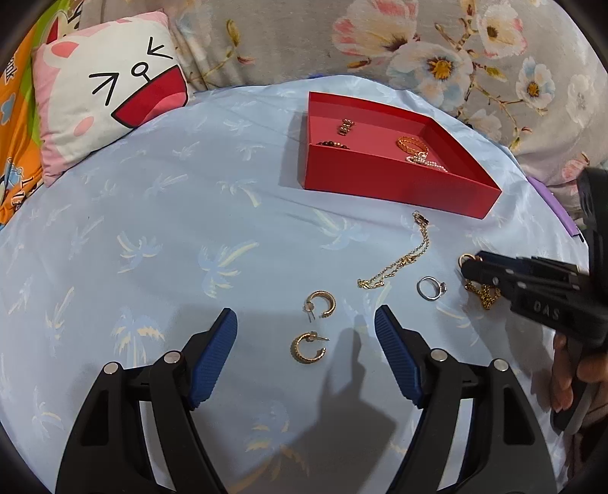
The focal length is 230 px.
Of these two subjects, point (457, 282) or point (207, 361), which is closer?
point (207, 361)

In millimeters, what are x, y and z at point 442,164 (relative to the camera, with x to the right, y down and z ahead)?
(227, -134, 319)

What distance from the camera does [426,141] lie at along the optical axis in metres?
0.374

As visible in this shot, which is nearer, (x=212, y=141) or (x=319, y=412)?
(x=319, y=412)

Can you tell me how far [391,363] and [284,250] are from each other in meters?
0.106

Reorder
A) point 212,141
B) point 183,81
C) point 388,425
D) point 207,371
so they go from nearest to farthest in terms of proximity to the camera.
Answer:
point 207,371 → point 388,425 → point 212,141 → point 183,81

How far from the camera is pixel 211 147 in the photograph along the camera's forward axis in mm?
271

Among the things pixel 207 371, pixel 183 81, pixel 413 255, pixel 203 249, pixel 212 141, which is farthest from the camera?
pixel 183 81

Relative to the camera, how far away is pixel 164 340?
111 mm

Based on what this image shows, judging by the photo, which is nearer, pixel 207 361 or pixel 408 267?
pixel 207 361

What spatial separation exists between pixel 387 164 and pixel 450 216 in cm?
10.6

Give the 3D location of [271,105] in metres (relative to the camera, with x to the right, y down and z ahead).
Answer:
(-0.061, -0.260, 0.373)

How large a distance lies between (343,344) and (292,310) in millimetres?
37

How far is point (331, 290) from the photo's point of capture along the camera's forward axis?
0.150 metres

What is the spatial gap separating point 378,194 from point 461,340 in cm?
15.7

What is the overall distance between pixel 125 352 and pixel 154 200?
145 mm

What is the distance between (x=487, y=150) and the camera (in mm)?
381

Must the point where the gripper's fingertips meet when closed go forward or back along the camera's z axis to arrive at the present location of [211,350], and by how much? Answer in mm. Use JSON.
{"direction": "back", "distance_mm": 51}

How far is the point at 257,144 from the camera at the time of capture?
0.283 m

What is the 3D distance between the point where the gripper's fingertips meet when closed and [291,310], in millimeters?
11

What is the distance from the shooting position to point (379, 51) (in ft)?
1.180

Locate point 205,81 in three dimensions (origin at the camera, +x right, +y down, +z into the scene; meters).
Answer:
(-0.244, -0.406, 0.430)

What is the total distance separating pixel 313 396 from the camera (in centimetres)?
10.4

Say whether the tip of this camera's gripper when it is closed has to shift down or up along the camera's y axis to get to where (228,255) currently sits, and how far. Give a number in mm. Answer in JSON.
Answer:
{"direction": "up", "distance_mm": 29}

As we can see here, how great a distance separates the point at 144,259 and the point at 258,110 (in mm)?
322

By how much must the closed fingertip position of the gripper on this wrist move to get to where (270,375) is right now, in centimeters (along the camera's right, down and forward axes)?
(-1.8, 3.3, -2.1)

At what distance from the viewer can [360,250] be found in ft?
0.579
